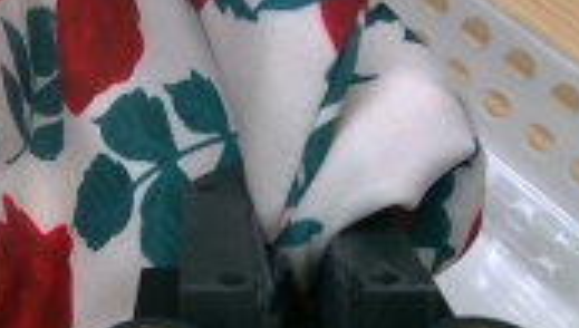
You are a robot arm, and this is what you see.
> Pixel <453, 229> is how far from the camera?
approx. 10 centimetres
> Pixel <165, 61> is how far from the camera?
approx. 10 centimetres
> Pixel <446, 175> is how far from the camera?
approx. 9 centimetres
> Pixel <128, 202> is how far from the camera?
approx. 10 centimetres
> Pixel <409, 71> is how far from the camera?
approx. 9 centimetres
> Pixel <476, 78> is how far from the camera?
approx. 20 centimetres
